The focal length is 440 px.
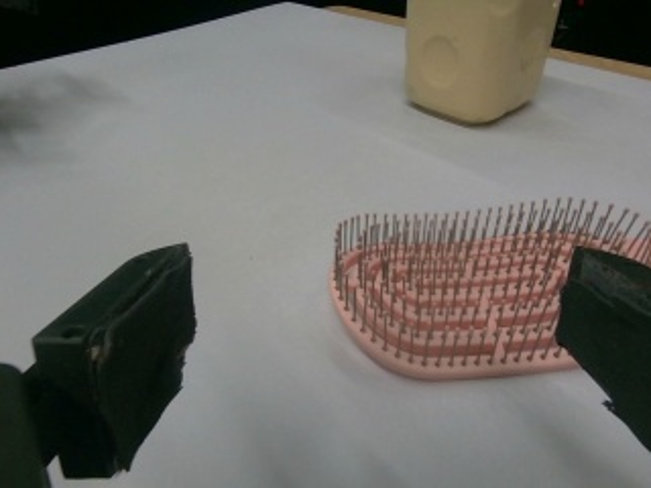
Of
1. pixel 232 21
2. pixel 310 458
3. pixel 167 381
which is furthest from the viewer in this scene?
pixel 232 21

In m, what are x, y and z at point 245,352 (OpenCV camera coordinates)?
(-0.032, 0.044, 0.177)

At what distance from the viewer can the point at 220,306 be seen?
0.197 meters

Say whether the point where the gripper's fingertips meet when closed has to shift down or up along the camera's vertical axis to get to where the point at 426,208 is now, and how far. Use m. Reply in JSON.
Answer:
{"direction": "up", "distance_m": 0.026}

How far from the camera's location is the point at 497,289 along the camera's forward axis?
0.181m

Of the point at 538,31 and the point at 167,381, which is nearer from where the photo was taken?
the point at 167,381

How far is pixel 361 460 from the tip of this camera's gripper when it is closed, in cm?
7.0

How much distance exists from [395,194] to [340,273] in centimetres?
7.6

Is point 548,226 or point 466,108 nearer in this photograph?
point 548,226

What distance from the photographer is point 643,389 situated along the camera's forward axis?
71 mm

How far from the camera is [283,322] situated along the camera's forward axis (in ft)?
0.617

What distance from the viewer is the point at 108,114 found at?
371mm

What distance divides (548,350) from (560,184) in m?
0.128

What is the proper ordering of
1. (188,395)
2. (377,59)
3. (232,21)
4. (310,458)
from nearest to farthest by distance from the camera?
(310,458)
(188,395)
(377,59)
(232,21)

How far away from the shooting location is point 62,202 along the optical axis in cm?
27.1

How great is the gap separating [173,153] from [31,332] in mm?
158

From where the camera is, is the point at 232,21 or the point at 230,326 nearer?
the point at 230,326

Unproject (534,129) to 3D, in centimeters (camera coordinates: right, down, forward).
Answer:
(14.6, -8.1, 30.7)

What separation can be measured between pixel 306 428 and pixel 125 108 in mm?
334

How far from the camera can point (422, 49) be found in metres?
0.305

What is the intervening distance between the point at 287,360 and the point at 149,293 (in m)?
0.108

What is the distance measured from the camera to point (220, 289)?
206 millimetres

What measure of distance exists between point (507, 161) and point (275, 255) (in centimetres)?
15.9

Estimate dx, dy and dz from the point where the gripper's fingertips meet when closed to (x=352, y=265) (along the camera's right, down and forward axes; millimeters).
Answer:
(3, 4, 93)

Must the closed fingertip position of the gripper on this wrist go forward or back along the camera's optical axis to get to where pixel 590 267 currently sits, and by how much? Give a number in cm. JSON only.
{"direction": "back", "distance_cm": 2.9}

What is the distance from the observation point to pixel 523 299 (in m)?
0.176

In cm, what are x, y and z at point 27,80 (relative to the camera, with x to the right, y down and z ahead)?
(-30.6, -16.8, 45.4)
